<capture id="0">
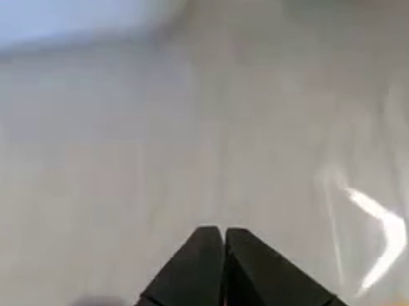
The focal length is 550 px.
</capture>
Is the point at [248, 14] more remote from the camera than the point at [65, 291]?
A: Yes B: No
A
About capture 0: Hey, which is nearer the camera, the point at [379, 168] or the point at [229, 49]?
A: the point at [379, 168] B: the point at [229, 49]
A
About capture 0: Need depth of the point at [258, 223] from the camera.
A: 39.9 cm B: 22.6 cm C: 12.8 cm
B
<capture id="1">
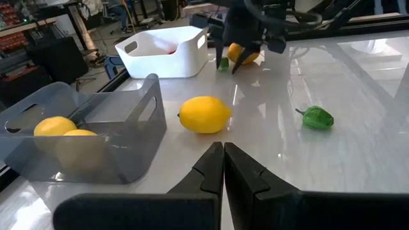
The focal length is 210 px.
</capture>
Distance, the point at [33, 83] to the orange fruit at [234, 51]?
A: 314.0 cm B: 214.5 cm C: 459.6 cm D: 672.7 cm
A
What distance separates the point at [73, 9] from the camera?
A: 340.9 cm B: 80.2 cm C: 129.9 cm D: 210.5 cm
A
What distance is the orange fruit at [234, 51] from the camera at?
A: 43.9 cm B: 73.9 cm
A
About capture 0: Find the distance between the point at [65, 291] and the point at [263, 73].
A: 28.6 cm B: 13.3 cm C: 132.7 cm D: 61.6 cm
B
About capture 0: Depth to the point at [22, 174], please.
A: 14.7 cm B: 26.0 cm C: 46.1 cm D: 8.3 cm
B
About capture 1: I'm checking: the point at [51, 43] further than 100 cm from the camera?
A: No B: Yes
B
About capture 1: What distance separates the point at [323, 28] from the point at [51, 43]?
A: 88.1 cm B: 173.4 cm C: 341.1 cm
C
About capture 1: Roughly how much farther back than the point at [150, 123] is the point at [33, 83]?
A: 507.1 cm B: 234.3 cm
B
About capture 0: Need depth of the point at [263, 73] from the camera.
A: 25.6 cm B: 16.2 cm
A
